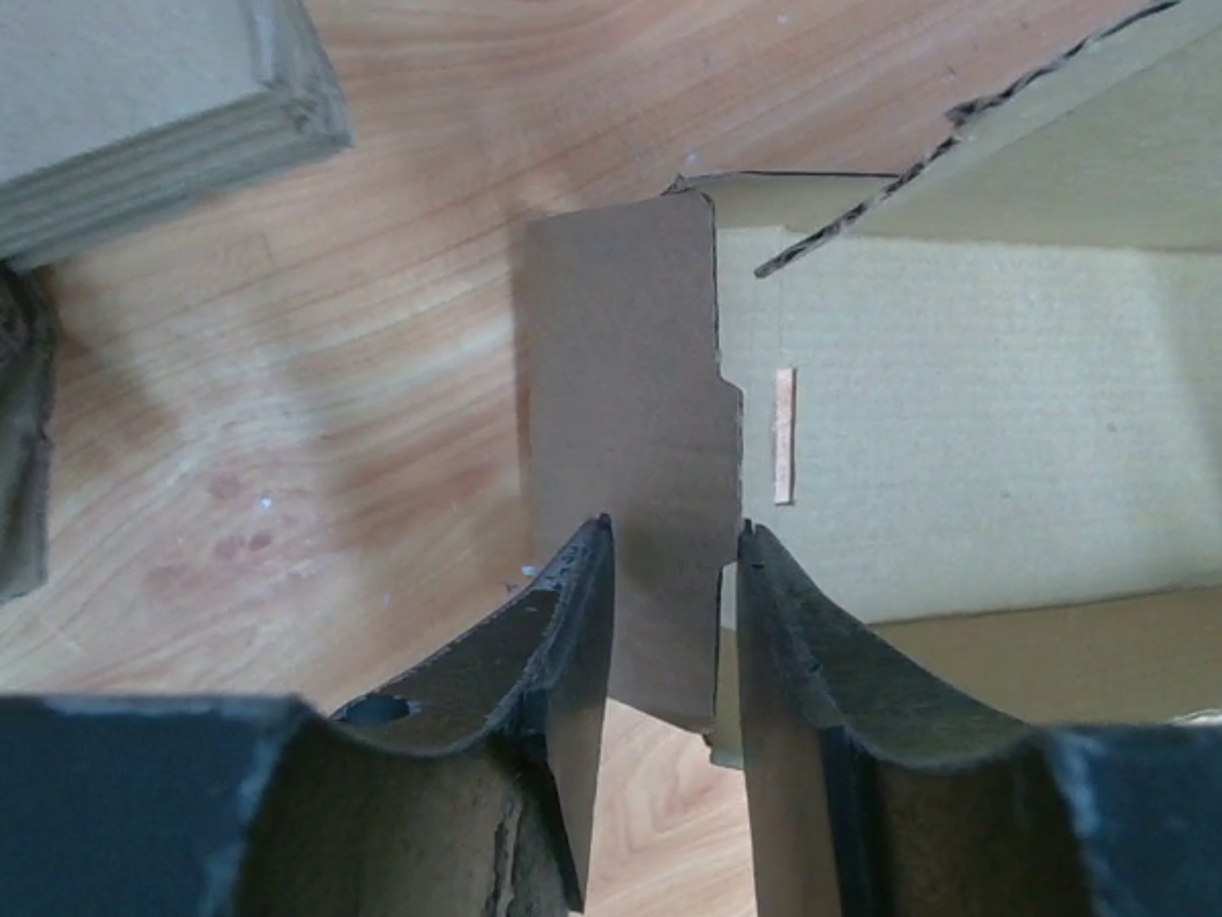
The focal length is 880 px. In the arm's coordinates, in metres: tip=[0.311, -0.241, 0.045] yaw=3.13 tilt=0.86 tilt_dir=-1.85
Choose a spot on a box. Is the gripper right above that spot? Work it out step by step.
Box: pixel (1151, 335)
Where the gripper would land: (675, 539)
Error right in the picture: about 0.135 m
Error up in the picture: about 0.040 m
Picture right, in the arm's axes = (cos(yaw), sin(yaw)) = (cos(3.13), sin(3.13)) = (-1.000, 0.012)
Picture up, in the arm's axes = (-sin(yaw), cos(yaw)) = (-0.012, -1.000)
Move = error right * picture right + error up * picture up = 0.135 * (-1.000, 0.012) + 0.040 * (-0.012, -1.000) = (-0.135, -0.038) m
Goal = tip + move = (0.311, -0.241) + (-0.135, -0.038) = (0.176, -0.279) m
Distance to move = sqrt((-0.135)^2 + (-0.038)^2) = 0.140 m
Lined up (within 0.02 m)? 0.140 >= 0.02, so no
